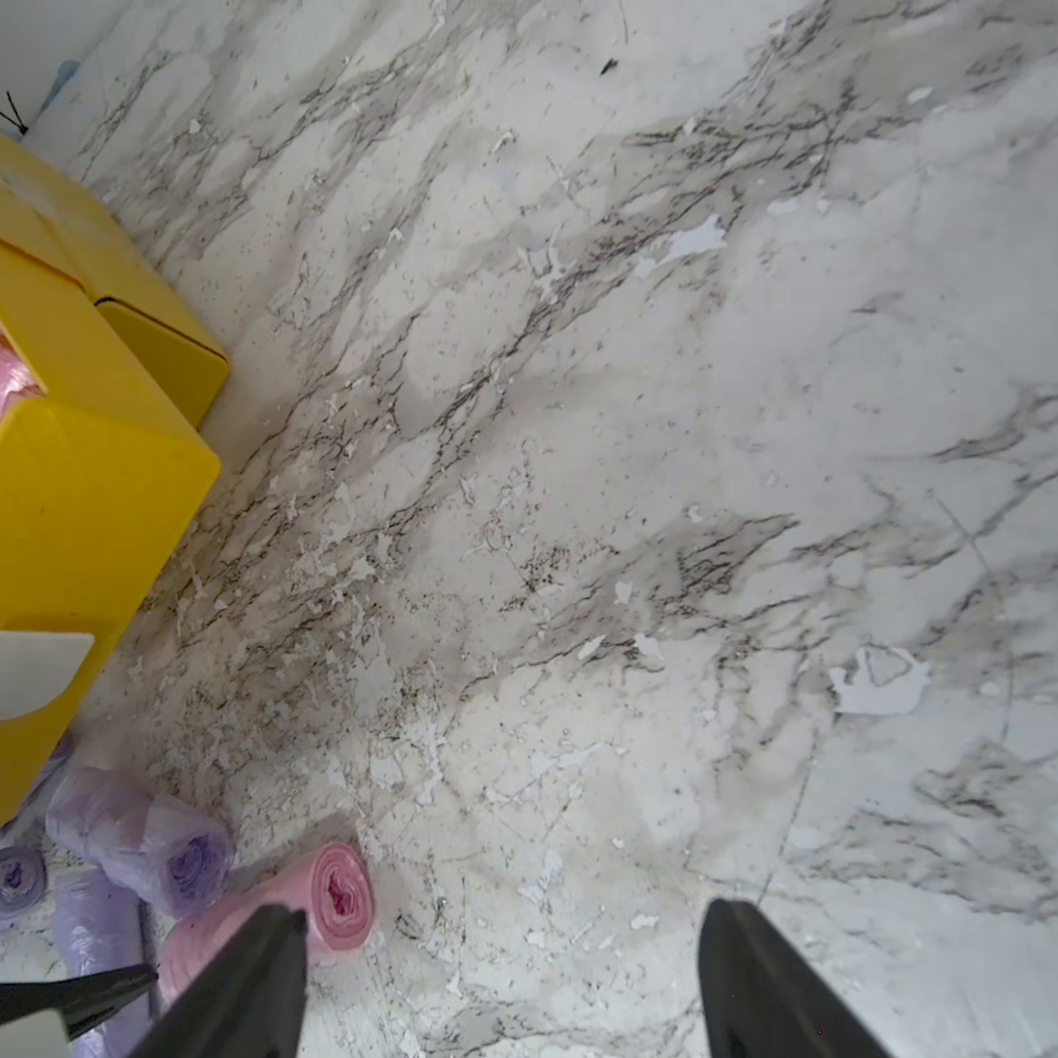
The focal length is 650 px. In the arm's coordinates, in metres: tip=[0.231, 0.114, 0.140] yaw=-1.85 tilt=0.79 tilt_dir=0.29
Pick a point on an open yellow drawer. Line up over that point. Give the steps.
Open yellow drawer: pixel (34, 562)
Going straight down, the gripper lands at: (686, 813)
Gap right in the picture: about -0.172 m
Gap up in the picture: about 0.071 m
Picture right, in the arm's axes = (cos(yaw), sin(yaw)) = (cos(-1.85), sin(-1.85)) = (-0.276, -0.961)
Picture up, in the arm's axes = (-sin(yaw), cos(yaw)) = (0.961, -0.276)
Move = gap right * picture right + gap up * picture up = -0.172 * (-0.276, -0.961) + 0.071 * (0.961, -0.276) = (0.116, 0.146) m
Target = tip + move = (0.231, 0.114) + (0.116, 0.146) = (0.347, 0.260) m
Length of the move = sqrt(0.116^2 + 0.146^2) = 0.186 m
Lined up already (within 0.02 m)? 0.186 >= 0.02, so no
